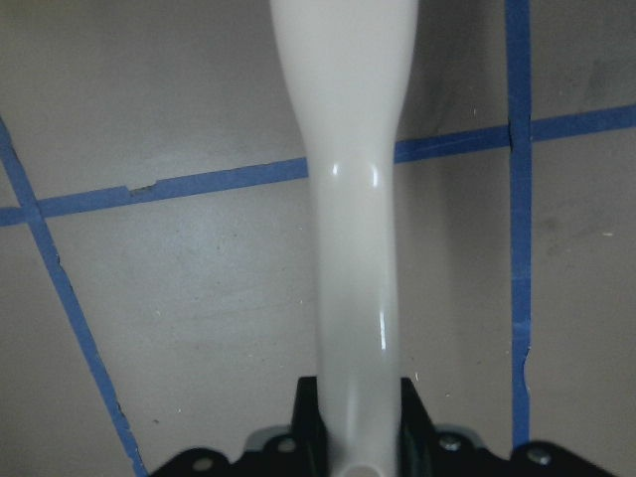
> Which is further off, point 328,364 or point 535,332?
point 535,332
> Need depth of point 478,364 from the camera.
roughly 259 millimeters
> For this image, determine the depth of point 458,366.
roughly 261 millimeters
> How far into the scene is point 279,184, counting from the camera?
roughly 225 millimeters
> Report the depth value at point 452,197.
roughly 223 millimeters
